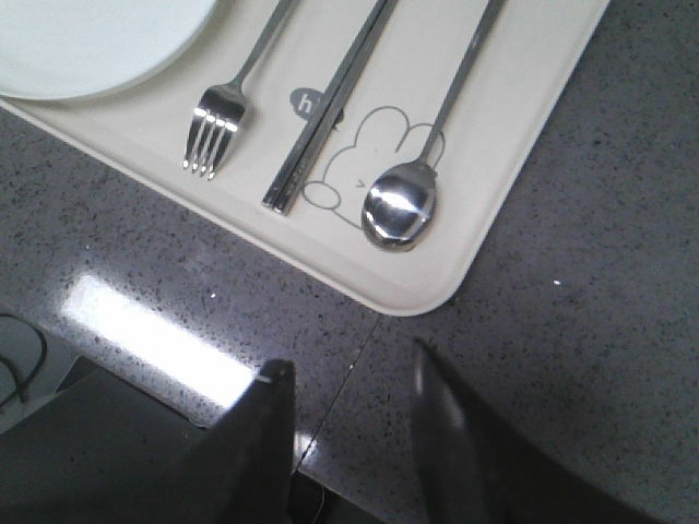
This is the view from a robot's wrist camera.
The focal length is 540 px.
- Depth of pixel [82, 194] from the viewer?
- ~28.9 centimetres
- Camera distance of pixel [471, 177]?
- ~29.3 centimetres
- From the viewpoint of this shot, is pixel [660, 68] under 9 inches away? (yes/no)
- no
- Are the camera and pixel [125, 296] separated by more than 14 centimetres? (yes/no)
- yes
